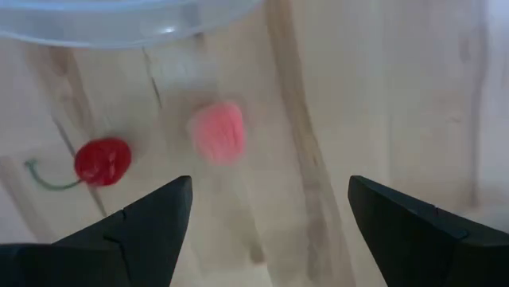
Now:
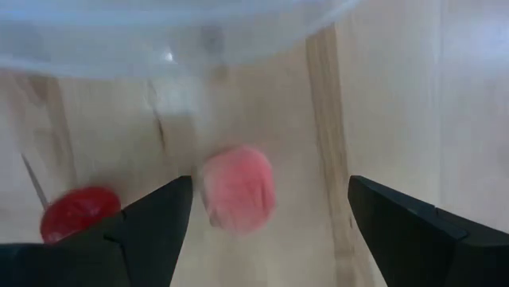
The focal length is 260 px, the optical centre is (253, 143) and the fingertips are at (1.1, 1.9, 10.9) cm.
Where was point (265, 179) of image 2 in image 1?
[236, 124]
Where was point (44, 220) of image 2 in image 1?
[76, 162]
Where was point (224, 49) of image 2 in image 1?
[201, 20]
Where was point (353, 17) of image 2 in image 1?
out of view
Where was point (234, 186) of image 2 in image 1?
[213, 130]
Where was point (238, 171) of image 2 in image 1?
[217, 119]
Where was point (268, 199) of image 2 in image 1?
[238, 138]
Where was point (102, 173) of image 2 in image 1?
[115, 129]
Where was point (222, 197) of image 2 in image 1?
[204, 138]
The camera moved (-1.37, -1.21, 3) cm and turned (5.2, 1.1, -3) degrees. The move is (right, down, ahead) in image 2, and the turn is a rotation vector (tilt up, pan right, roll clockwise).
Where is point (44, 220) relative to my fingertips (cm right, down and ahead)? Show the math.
In image 1: (76, 162)
Lens distortion: small
With the camera's turn undone = (76, 162) rotated by (-5.2, -1.1, 3) degrees = (66, 177)
Shift in y = 177 - 220 = -43 px
Pixels from centre = 177 - 143 = 34 px
Depth = (focal length · move down - pixels from centre · move ahead) / shift = (260 · (-1.21) - 34 · 3) / (-43) = (-314.6 - 102) / (-43) = -416.6 / (-43) = 9.7 cm
Right of the camera = (x - centre x) · depth / focal length = (44 - 253) · 9.7 / 260 = -7.8 cm
Down from the camera = (y - centre y) · depth / focal length = (220 - 143) · 9.7 / 260 = 2.9 cm
From the fingertips = (right, down, depth) - fingertips = (-7.8, 2.9, 9.7) - (1.1, 1.9, 10.9) = (-8.9, 1.0, -1.2) cm
Between the fingers? no
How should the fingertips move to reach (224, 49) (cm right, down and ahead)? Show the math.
In image 1: (201, 20)
Lens distortion: small
With the camera's turn undone = (201, 20) rotated by (-5.2, -1.1, 3) degrees = (204, 45)
Shift in x = 204 - 224 = -20 px
Pixels from centre = 204 - 253 = -49 px
Depth = (focal length · move right - pixels from centre · move ahead) / shift = (260 · (-1.37) - (-49) · 3) / (-20) = (-356.2 - (-147)) / (-20) = -209.2 / (-20) = 10.5 cm
Right of the camera = (x - centre x) · depth / focal length = (224 - 253) · 10.5 / 260 = -1.2 cm
Down from the camera = (y - centre y) · depth / focal length = (49 - 143) · 10.5 / 260 = -3.8 cm
From the fingertips = (right, down, depth) - fingertips = (-1.2, -3.8, 10.5) - (1.1, 1.9, 10.9) = (-2.3, -5.7, -0.4) cm
Between the fingers? no
